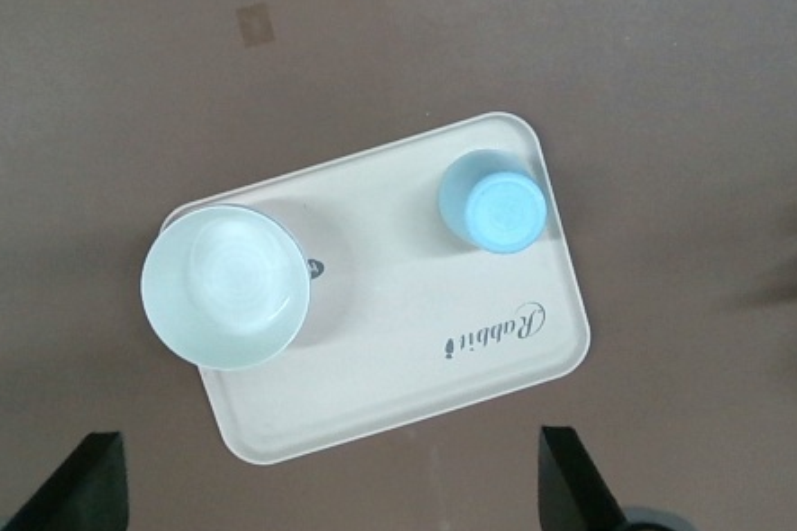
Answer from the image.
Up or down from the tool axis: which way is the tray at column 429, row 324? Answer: Down
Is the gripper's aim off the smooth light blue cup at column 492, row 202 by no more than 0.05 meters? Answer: No
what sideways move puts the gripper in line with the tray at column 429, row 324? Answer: 4.9 centimeters right
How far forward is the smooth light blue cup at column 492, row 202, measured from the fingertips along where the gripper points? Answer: 30.1 centimeters
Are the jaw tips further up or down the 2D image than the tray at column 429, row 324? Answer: Down
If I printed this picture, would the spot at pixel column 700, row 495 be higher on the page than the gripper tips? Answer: No
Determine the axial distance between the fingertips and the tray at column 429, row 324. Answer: 38.7 centimeters
